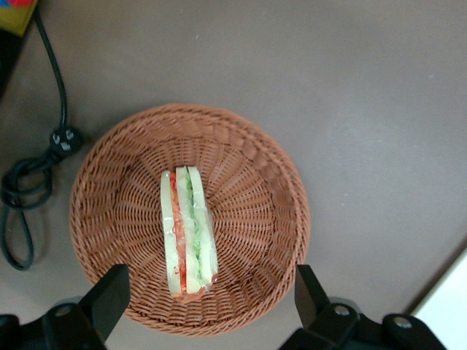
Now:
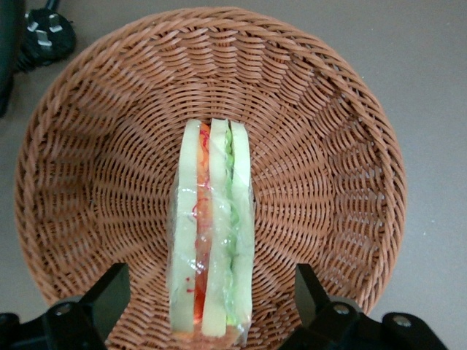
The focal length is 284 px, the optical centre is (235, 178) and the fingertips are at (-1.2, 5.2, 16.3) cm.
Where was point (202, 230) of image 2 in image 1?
[179, 239]
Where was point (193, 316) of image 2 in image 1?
[180, 285]
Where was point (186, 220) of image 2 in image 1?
[169, 236]
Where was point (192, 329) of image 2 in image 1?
[180, 291]
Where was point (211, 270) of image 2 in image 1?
[187, 260]
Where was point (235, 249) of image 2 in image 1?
[199, 246]
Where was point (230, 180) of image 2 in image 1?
[191, 206]
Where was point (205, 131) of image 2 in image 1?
[173, 178]
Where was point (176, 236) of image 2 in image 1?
[165, 246]
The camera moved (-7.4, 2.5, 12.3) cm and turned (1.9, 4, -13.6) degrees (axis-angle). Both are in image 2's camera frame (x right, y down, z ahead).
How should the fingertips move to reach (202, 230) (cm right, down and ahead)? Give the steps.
In image 1: (179, 239)
Lens distortion: small
Without the rotation = (179, 239) rotated by (-1.9, -4, 13.6) degrees = (143, 232)
Shift in x = 143 - 202 = -59 px
Pixels from centre = 143 - 235 = -92 px
Depth = (focal length · move right - pixels from centre · move ahead) / shift = (284 · (-7.4) - (-92) · 12.3) / (-59) = (-2101.6 - (-1131.6)) / (-59) = -970 / (-59) = 16.4 cm
Right of the camera = (x - centre x) · depth / focal length = (202 - 235) · 16.4 / 284 = -1.9 cm
Down from the camera = (y - centre y) · depth / focal length = (230 - 178) · 16.4 / 284 = 3.0 cm
From the fingertips = (right, down, depth) - fingertips = (-1.9, 3.0, 16.4) - (-1.2, 5.2, 16.3) = (-0.7, -2.2, 0.1) cm
Between the fingers? no
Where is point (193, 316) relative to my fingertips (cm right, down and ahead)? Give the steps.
In image 1: (180, 285)
Lens distortion: small
Without the rotation = (180, 285) rotated by (-1.9, -4, 13.6) degrees = (133, 279)
Shift in x = 133 - 193 = -60 px
Pixels from centre = 133 - 235 = -102 px
Depth = (focal length · move right - pixels from centre · move ahead) / shift = (284 · (-7.4) - (-102) · 12.3) / (-60) = (-2101.6 - (-1254.6)) / (-60) = -847 / (-60) = 14.1 cm
Right of the camera = (x - centre x) · depth / focal length = (193 - 235) · 14.1 / 284 = -2.1 cm
Down from the camera = (y - centre y) · depth / focal length = (316 - 178) · 14.1 / 284 = 6.9 cm
From the fingertips = (right, down, depth) - fingertips = (-2.1, 6.9, 14.1) - (-1.2, 5.2, 16.3) = (-0.9, 1.7, -2.2) cm
Between the fingers? maybe
